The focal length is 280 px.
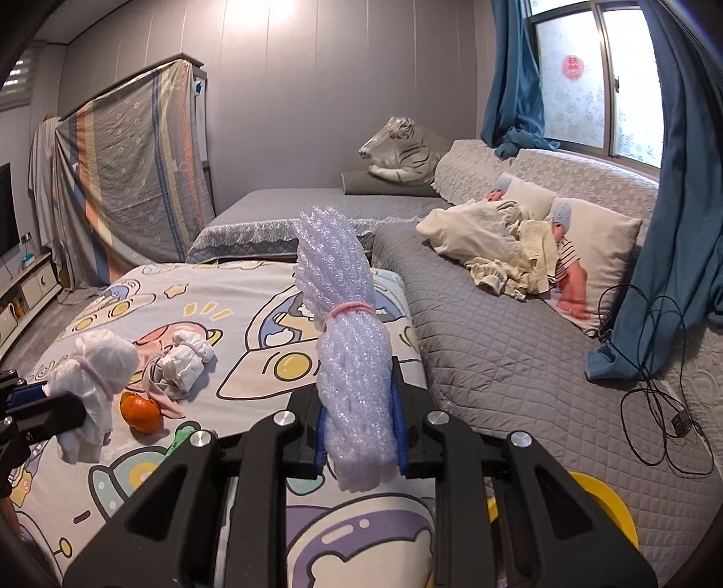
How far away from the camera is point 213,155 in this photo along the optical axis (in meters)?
1.839

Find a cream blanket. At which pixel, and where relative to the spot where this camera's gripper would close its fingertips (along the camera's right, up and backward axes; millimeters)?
[487, 235], offset (401, 223, -678)

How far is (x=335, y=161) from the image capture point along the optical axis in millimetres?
2028

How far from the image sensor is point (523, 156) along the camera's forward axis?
3.701 feet

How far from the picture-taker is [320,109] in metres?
1.792

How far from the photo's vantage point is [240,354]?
33.8cm

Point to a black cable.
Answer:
(655, 397)

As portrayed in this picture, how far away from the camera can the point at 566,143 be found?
45.46 inches

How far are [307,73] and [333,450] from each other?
236.8 centimetres

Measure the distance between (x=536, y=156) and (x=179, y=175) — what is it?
2.111 m

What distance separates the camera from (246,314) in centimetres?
41.4

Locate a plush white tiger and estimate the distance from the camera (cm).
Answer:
[397,153], 185.3 cm

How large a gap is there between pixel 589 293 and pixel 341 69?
2181 mm

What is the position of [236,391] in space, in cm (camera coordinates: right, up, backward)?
(-14.7, -11.3, -28.7)

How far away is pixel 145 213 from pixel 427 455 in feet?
7.225

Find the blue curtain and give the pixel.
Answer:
[669,226]

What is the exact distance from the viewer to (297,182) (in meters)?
2.077

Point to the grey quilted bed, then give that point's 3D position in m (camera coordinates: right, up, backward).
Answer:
[497,353], at (0.288, -0.124, -0.528)

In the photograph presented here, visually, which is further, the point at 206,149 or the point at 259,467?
the point at 206,149

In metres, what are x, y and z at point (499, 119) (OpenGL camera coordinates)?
(0.838, 1.064, -1.292)

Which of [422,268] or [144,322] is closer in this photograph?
[144,322]

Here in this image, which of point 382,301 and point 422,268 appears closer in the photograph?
point 382,301
